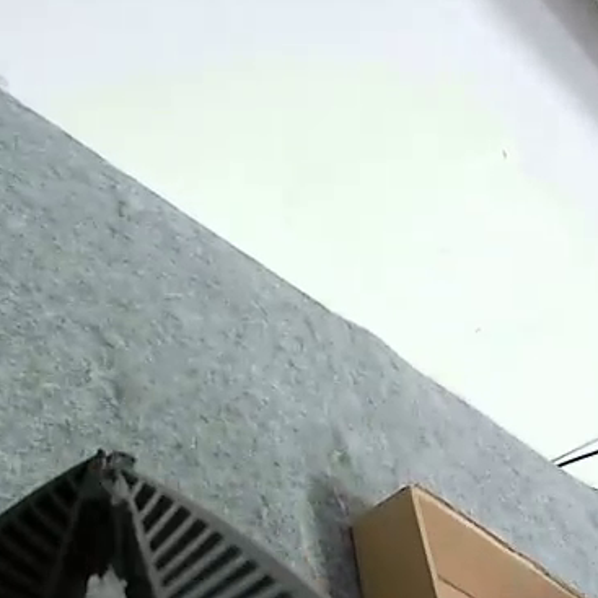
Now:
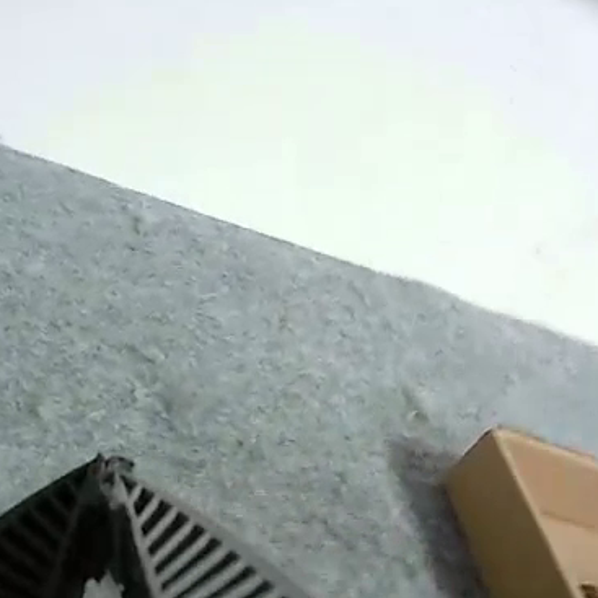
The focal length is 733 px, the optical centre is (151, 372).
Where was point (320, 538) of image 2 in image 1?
hidden
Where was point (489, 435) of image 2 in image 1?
[406, 491]
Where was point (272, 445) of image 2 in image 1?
[208, 455]
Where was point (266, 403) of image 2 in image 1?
[209, 412]
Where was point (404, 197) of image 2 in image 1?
[374, 249]
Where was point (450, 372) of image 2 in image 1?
[377, 423]
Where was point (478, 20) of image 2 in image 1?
[484, 102]
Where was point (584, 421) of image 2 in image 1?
[482, 496]
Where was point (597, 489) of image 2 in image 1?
[486, 562]
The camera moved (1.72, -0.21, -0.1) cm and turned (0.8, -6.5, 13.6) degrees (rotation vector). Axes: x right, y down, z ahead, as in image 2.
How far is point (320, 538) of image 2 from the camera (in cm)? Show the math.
Same point in image 1: hidden, so can't triangulate
Depth by eye ≈ 29.8 cm
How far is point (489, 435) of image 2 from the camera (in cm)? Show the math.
Same point in image 1: (406, 491)
Lens distortion: small
With the camera's turn undone = (406, 491) rotated by (-0.8, 6.5, -13.6) degrees = (527, 431)
Parallax in x = 527 − 489 = 38 px
Pixels from centre = 527 − 151 = 376 px
Depth = (focal length × move right − pixels from centre × move ahead) ÷ parallax = (733 × 1.72 − 376 × (-0.1)) ÷ 38 = (1260.76 − (-37.6)) ÷ 38 = 1298.36 ÷ 38 = 34.2 cm
